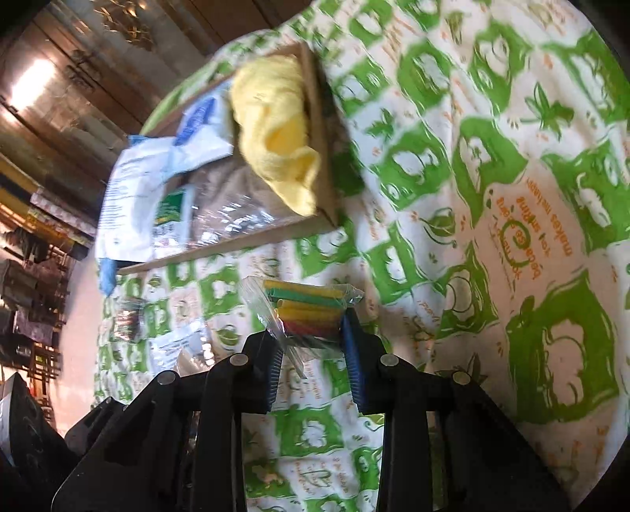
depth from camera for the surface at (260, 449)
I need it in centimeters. approximately 12.7 centimeters
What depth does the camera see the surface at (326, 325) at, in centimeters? approximately 10.9 centimeters
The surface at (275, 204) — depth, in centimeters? approximately 15.8 centimeters
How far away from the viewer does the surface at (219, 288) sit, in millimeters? approximately 181 millimeters
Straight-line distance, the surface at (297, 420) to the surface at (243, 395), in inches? approximately 3.4 inches
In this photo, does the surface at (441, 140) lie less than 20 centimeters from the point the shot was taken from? yes
